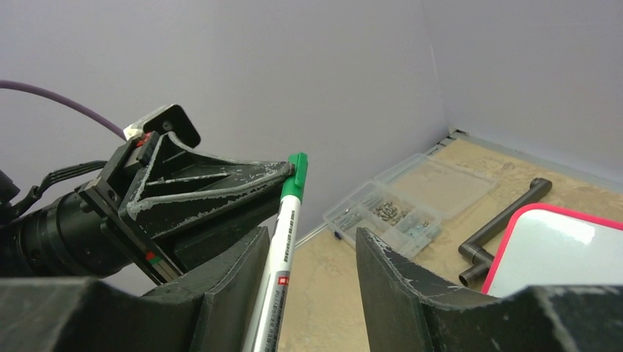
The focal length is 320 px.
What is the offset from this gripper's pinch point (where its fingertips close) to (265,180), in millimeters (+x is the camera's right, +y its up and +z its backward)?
(-25, 26, -15)

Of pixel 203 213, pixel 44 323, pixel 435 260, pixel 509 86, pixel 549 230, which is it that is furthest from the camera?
pixel 509 86

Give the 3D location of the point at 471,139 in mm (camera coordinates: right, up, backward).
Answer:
(346, 91, -714)

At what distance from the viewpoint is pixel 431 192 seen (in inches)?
24.58

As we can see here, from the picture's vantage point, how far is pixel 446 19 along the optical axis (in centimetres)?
61.1

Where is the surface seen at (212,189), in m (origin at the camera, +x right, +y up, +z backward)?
(-0.056, -0.005, -0.170)

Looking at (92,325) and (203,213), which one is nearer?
(92,325)

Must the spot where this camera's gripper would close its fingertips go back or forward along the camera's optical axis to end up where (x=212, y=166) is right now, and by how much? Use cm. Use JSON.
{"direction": "forward", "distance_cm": 4.4}

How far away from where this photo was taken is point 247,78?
1.838ft

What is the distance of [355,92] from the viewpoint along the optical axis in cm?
65.3

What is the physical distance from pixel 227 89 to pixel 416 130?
44.3 centimetres

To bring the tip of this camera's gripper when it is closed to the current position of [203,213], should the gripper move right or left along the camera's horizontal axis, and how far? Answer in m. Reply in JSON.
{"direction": "left", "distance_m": 0.056}

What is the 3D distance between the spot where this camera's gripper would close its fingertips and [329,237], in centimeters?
50.9

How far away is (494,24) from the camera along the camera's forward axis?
1.736 feet

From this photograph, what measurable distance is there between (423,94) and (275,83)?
0.349m

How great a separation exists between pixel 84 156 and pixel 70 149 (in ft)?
0.064

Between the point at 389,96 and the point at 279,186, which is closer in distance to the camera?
the point at 279,186

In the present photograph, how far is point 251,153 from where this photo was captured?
0.614m

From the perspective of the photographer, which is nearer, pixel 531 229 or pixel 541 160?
pixel 531 229

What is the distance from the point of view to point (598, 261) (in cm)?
25.9

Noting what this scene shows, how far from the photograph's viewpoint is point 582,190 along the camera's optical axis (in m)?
0.496

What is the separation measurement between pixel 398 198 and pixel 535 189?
0.223 m

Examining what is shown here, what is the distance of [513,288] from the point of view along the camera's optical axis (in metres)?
0.299

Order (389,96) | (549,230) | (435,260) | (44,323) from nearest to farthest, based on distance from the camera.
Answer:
(44,323) → (549,230) → (435,260) → (389,96)

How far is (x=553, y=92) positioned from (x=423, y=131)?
0.288 m

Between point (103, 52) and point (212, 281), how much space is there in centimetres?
52.7

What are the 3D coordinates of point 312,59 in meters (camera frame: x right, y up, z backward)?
(-0.009, 0.226, -0.593)
